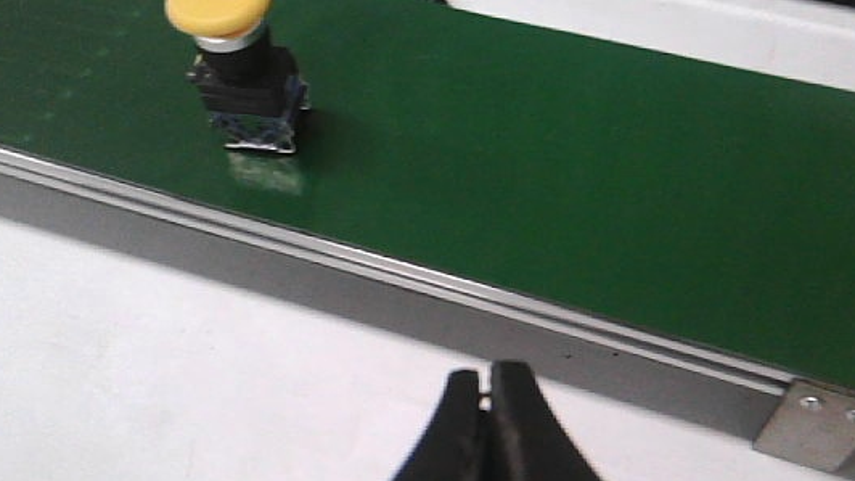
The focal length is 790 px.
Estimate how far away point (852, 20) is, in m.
0.487
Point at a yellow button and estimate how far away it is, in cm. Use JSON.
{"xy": [219, 0], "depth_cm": 28.2}
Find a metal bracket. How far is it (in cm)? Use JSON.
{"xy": [818, 423], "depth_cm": 29.8}
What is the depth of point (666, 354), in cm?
29.9
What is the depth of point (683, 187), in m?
0.330
